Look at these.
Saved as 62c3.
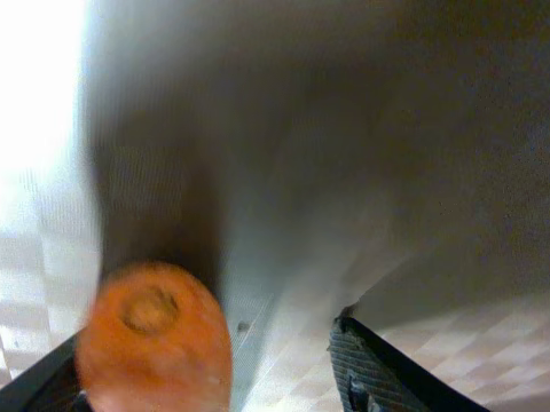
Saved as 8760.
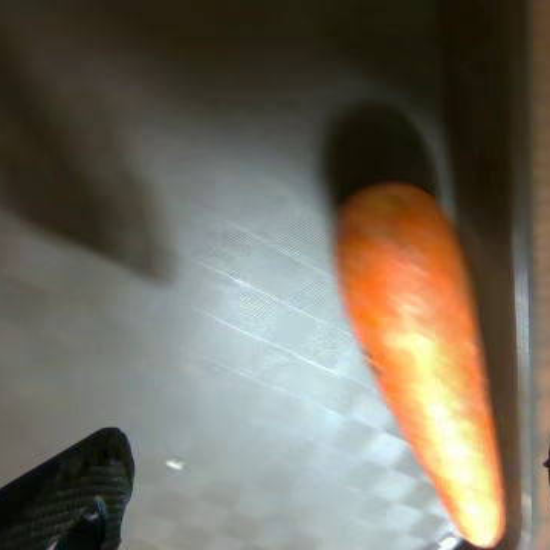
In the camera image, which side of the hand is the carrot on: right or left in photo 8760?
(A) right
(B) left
A
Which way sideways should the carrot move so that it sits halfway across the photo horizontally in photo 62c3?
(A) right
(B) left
A
